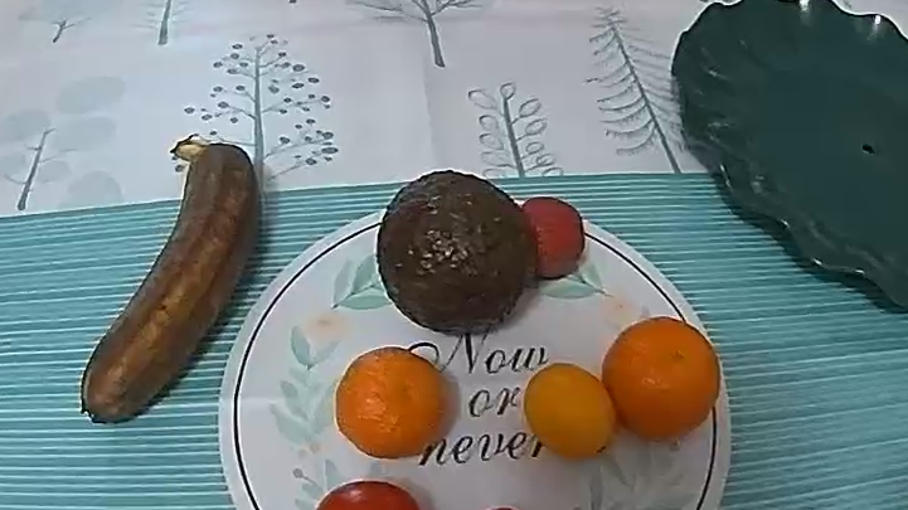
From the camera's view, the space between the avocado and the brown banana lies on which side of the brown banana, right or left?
right
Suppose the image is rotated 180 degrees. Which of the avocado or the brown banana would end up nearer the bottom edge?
the avocado
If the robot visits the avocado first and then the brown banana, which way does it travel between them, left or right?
left
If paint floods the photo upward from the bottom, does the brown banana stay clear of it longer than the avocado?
no
